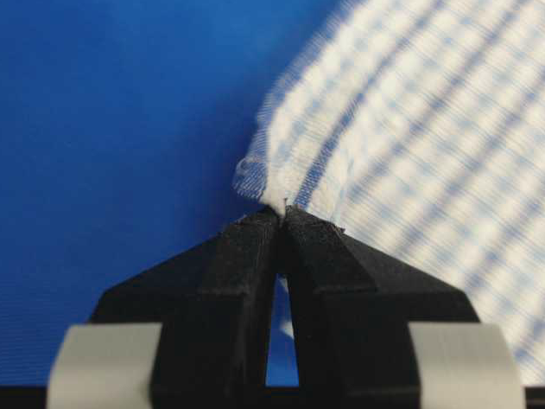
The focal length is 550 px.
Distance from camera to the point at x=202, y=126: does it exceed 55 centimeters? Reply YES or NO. NO
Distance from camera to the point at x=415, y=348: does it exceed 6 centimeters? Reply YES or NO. YES
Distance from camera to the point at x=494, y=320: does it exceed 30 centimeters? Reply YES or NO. NO
